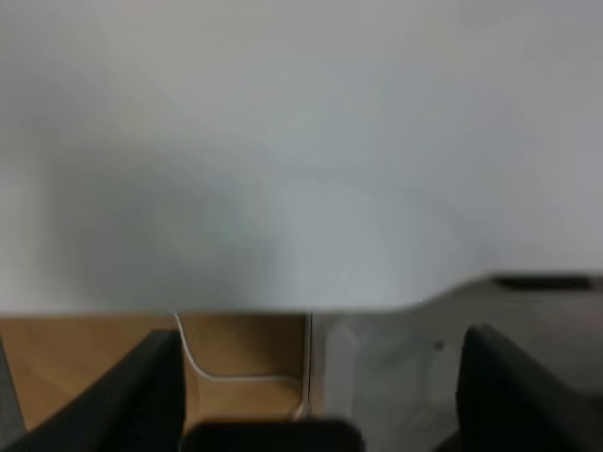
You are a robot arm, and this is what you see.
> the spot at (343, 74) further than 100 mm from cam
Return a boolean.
true
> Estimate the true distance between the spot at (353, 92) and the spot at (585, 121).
About 89 mm.
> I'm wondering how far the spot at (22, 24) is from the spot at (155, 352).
The distance is about 135 mm.
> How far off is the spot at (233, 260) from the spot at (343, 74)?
~90 mm
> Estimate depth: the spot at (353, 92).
208 mm from the camera.
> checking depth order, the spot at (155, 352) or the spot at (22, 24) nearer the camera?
The spot at (155, 352), I think.
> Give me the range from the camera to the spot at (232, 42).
It's roughly 198 mm from the lens.
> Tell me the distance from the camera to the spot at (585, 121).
The depth is 217 mm.
